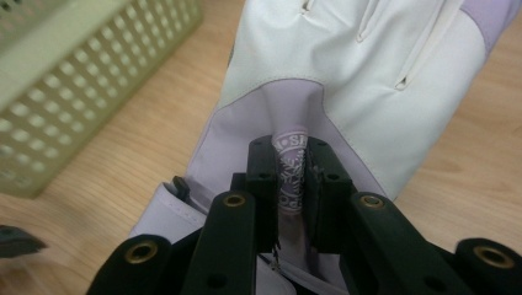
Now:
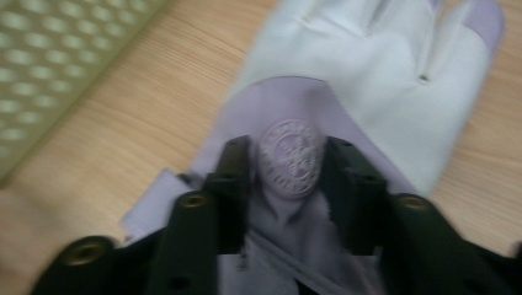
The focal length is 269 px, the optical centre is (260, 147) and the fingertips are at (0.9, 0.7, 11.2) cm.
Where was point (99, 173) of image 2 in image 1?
[119, 183]
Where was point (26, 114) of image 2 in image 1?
[61, 138]
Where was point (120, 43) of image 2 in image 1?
[135, 80]
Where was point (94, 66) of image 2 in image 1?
[114, 99]
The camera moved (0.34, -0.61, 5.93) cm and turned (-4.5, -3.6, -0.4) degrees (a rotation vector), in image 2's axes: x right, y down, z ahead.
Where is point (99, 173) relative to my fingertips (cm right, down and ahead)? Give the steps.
Same point in image 1: (119, 183)
Lens distortion: small
With the camera's turn undone = (119, 183) rotated by (4.5, 3.6, 0.4) degrees = (141, 160)
Shift in x = 141 - 99 = 42 px
Pixels from centre = 141 - 260 = -119 px
Depth = (focal length * move right - pixels from centre * move ahead) / shift = (269 * 0.34 - (-119) * 5.93) / 42 = (91.46 - (-705.67)) / 42 = 797.13 / 42 = 19.0 cm
Right of the camera = (x - centre x) * depth / focal length = (99 - 260) * 19.0 / 269 = -11.4 cm
Down from the camera = (y - centre y) * depth / focal length = (173 - 147) * 19.0 / 269 = 1.8 cm
Offset = (right, down, depth) - fingertips = (-11.4, 1.8, 19.0) - (0.9, 0.7, 11.2) = (-12.3, 1.1, 7.8) cm
Between the fingers? no
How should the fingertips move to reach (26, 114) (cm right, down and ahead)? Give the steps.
Same point in image 1: (61, 138)
Lens distortion: small
With the camera's turn undone = (61, 138) rotated by (4.5, 3.6, 0.4) degrees = (85, 116)
Shift in x = 85 - 26 = 59 px
Pixels from centre = 85 - 260 = -175 px
Depth = (focal length * move right - pixels from centre * move ahead) / shift = (269 * 0.34 - (-175) * 5.93) / 59 = (91.46 - (-1037.75)) / 59 = 1129.21 / 59 = 19.1 cm
Right of the camera: about -16.8 cm
Down from the camera: about -2.3 cm
Offset = (right, down, depth) - fingertips = (-16.8, -2.3, 19.1) - (0.9, 0.7, 11.2) = (-17.7, -3.0, 7.9) cm
Between the fingers? no
